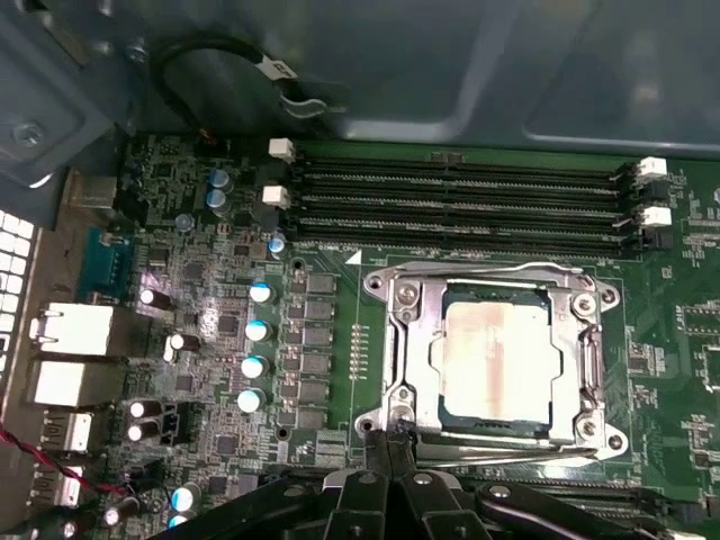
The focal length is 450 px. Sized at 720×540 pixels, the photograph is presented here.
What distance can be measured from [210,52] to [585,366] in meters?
0.176

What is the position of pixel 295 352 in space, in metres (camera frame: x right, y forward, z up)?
(-0.025, 0.177, -0.030)

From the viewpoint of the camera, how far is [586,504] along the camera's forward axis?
16.2cm

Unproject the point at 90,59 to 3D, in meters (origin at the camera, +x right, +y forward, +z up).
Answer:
(-0.079, 0.130, 0.064)

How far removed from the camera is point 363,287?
18.2 cm

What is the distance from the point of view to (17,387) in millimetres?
145

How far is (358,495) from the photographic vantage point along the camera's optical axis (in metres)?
0.100

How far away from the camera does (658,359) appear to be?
17.6cm

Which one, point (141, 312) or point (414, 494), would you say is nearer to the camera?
point (414, 494)

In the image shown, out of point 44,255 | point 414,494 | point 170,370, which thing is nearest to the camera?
point 414,494

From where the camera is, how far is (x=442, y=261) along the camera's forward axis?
0.606 feet

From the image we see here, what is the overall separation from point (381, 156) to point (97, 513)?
180mm

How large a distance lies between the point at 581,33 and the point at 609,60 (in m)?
0.018

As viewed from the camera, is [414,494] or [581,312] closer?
[414,494]

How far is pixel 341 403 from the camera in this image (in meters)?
0.174

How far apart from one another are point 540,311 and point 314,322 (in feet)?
0.290

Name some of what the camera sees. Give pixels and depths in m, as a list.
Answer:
- motherboard [327,372]: 0.171 m
- cpu [495,367]: 0.168 m

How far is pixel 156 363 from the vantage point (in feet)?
0.585
